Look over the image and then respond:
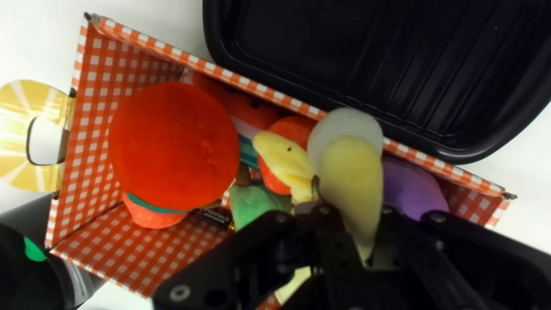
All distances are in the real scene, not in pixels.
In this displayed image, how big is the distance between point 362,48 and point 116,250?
10.04 inches

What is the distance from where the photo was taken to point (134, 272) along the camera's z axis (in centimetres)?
24.8

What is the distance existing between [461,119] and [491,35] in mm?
62

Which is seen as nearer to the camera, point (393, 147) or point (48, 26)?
point (393, 147)

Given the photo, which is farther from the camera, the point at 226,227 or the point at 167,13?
the point at 226,227

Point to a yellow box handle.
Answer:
(25, 133)

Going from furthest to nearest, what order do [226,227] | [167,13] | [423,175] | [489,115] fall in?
[226,227] > [167,13] > [489,115] > [423,175]

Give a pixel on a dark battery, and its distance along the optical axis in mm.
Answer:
(215, 216), 302 mm

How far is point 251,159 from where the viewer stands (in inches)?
9.15

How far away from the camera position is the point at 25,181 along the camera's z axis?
0.677ft

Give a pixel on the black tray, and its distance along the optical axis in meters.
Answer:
(301, 47), 0.254 meters

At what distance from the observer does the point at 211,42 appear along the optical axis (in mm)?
239

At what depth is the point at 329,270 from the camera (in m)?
0.086

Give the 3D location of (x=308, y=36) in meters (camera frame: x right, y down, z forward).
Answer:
(0.026, -0.095, 0.251)

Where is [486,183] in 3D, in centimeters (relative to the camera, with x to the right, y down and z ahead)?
(11.3, 1.5, 17.0)

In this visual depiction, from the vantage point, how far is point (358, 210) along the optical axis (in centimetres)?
12.5

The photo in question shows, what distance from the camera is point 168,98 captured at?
0.185 metres

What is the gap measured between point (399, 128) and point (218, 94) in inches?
5.40

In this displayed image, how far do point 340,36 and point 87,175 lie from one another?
0.216 meters

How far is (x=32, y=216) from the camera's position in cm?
27.0

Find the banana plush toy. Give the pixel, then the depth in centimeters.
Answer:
[351, 172], 13.2 centimeters
